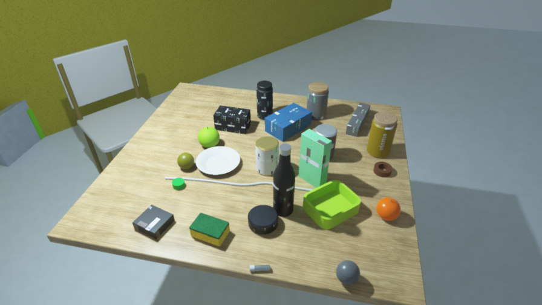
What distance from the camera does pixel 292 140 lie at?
4.328 feet

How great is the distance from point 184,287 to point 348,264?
1.230 metres

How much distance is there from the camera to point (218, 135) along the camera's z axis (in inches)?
49.65

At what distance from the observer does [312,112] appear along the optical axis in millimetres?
1402

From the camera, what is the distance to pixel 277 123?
1295 millimetres

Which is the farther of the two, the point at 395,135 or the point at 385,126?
the point at 395,135

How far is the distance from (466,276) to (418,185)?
2.236ft

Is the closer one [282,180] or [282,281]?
[282,281]

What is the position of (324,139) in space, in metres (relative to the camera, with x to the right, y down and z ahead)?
(0.154, -0.038, 1.037)

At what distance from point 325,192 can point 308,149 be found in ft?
0.470

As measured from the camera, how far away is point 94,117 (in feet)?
7.239

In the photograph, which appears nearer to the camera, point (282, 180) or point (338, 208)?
point (282, 180)

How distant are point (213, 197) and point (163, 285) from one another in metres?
0.986

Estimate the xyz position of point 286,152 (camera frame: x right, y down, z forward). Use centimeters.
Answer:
(3.9, 0.1, 90.5)

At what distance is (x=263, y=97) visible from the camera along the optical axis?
4.456ft

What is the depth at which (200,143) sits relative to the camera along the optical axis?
125.8 centimetres

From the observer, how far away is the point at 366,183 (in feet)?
3.746
